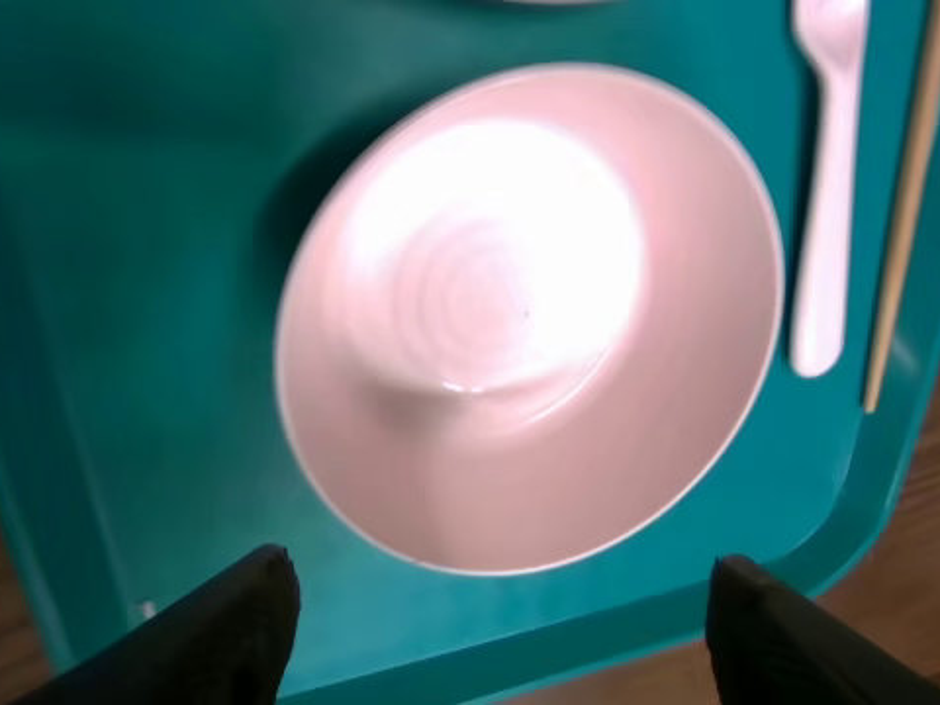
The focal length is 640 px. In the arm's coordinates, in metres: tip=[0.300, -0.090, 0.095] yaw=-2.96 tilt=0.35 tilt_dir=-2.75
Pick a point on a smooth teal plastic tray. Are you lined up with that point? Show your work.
Smooth teal plastic tray: pixel (122, 138)
Spot straight below the gripper: (392, 361)
Error right in the picture ≈ -0.058 m
Error up in the picture ≈ 0.057 m
Picture right, in the arm's axes = (cos(yaw), sin(yaw)) = (cos(-2.96), sin(-2.96)) = (-0.984, -0.181)
Picture up, in the arm's axes = (-sin(yaw), cos(yaw)) = (0.181, -0.984)
Move = error right · picture right + error up · picture up = -0.058 · (-0.984, -0.181) + 0.057 · (0.181, -0.984) = (0.067, -0.046) m
Target = tip + move = (0.300, -0.090) + (0.067, -0.046) = (0.367, -0.136) m
Length of the move = √(0.067² + (-0.046)²) = 0.081 m
Lined up (within 0.02 m)? 0.081 ≥ 0.02, so no
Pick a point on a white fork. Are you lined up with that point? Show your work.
White fork: pixel (831, 42)
Spot straight below the gripper: (392, 361)
Error right in the picture ≈ 0.132 m
Error up in the picture ≈ 0.083 m
Picture right, in the arm's axes = (cos(yaw), sin(yaw)) = (cos(-2.96), sin(-2.96)) = (-0.984, -0.181)
Picture up, in the arm's axes = (-sin(yaw), cos(yaw)) = (0.181, -0.984)
Move = error right · picture right + error up · picture up = 0.132 · (-0.984, -0.181) + 0.083 · (0.181, -0.984) = (-0.115, -0.106) m
Target = tip + move = (0.300, -0.090) + (-0.115, -0.106) = (0.185, -0.196) m
Length of the move = √((-0.115)² + (-0.106)²) = 0.156 m
Lined up (within 0.02 m)? 0.156 ≥ 0.02, so no
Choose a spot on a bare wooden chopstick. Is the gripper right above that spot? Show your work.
Bare wooden chopstick: pixel (905, 226)
Spot straight below the gripper: (392, 361)
Error right in the picture ≈ 0.184 m
Error up in the picture ≈ 0.026 m
Picture right, in the arm's axes = (cos(yaw), sin(yaw)) = (cos(-2.96), sin(-2.96)) = (-0.984, -0.181)
Picture up, in the arm's axes = (-sin(yaw), cos(yaw)) = (0.181, -0.984)
Move = error right · picture right + error up · picture up = 0.184 · (-0.984, -0.181) + 0.026 · (0.181, -0.984) = (-0.176, -0.059) m
Target = tip + move = (0.300, -0.090) + (-0.176, -0.059) = (0.124, -0.149) m
Length of the move = √((-0.176)² + (-0.059)²) = 0.186 m
Lined up (within 0.02 m)? 0.186 ≥ 0.02, so no
